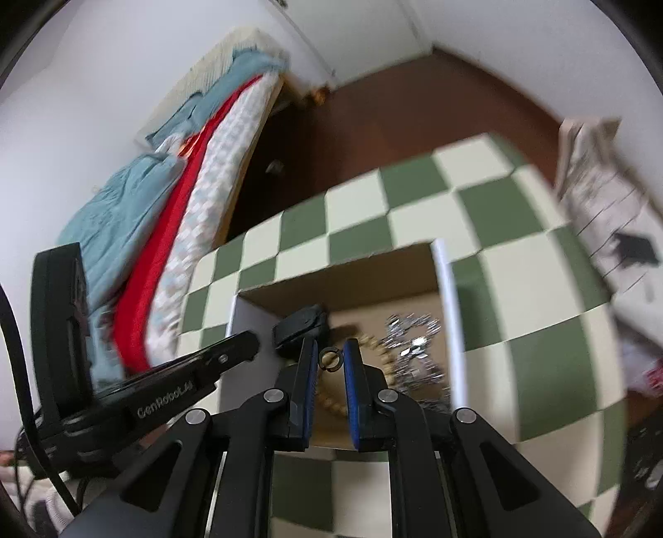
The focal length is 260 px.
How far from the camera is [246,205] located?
1.412m

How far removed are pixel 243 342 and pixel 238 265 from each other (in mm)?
243

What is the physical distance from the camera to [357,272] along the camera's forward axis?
0.606 ft

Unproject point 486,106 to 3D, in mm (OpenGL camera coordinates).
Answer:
(736, 824, -823)

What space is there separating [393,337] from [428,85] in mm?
1600

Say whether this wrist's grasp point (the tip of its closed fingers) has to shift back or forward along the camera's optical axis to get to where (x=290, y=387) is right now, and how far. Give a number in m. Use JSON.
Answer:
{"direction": "back", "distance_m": 0.040}

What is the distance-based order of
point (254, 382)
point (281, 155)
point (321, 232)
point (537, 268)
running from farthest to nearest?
point (281, 155)
point (321, 232)
point (254, 382)
point (537, 268)

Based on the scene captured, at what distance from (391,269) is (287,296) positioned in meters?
0.095

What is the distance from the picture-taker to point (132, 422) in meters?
0.070

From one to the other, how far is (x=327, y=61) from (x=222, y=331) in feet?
7.006

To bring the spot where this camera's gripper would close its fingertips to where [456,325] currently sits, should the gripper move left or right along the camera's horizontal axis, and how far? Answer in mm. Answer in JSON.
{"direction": "right", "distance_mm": 64}

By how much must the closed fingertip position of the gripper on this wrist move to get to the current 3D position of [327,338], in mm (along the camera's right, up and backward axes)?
(-4, -13, -87)

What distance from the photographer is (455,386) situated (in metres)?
0.107

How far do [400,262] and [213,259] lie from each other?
37.0cm

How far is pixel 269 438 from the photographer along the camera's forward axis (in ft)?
0.216

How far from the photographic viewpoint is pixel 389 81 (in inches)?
52.45

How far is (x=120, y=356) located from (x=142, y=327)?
0.137 meters

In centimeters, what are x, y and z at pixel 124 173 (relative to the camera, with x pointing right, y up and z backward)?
(-92.9, 48.4, -79.1)

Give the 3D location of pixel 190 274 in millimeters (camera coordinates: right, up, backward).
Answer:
(-308, 15, -505)

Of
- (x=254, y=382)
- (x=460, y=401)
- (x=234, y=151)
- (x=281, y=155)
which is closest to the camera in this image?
(x=460, y=401)

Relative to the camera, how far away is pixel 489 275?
18.6 cm

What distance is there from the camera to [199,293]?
410mm

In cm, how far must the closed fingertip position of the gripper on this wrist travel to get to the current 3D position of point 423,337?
9.9

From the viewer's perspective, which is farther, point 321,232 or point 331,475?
point 321,232

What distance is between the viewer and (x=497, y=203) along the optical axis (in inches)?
8.02

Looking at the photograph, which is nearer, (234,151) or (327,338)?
(327,338)

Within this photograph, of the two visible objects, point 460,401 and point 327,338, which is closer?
point 460,401
